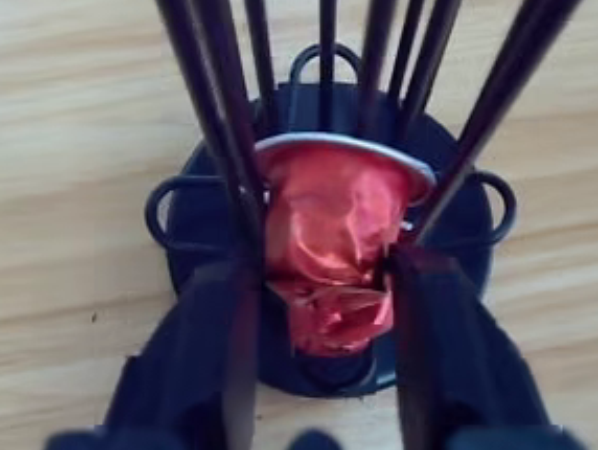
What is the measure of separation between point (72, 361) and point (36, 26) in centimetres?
12.8

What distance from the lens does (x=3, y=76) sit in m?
0.237

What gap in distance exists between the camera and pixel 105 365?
203mm

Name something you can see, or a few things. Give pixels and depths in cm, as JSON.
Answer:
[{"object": "crumpled red capsule", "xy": [333, 248], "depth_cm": 11.1}]

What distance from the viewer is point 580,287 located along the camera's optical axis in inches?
8.44

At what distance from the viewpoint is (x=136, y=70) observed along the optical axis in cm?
23.9

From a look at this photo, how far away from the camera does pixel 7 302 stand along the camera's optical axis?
21.0 cm

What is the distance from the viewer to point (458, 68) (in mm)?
243

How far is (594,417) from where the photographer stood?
0.200m

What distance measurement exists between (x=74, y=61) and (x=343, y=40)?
0.331ft

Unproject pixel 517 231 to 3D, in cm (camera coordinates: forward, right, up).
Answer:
(22.1, 7.8, -0.2)

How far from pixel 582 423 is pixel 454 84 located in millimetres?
130

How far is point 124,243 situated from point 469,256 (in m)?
0.118

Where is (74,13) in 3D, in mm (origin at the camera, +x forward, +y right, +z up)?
(246, -85, 79)

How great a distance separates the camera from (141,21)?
0.246 m
